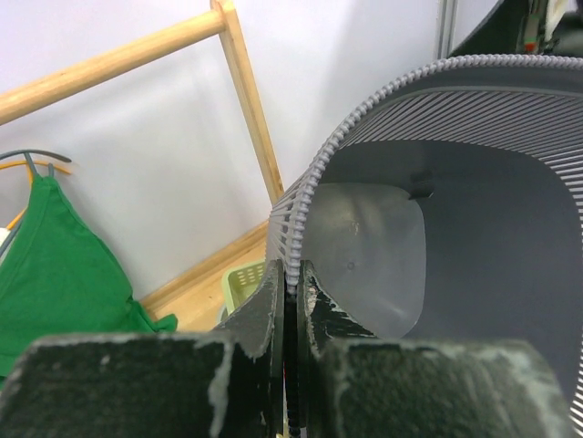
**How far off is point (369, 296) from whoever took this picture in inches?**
9.9 inches

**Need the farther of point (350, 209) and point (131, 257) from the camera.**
point (131, 257)

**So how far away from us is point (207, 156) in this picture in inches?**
28.7 inches

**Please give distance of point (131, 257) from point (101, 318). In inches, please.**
6.3 inches

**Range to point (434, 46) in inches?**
36.2 inches

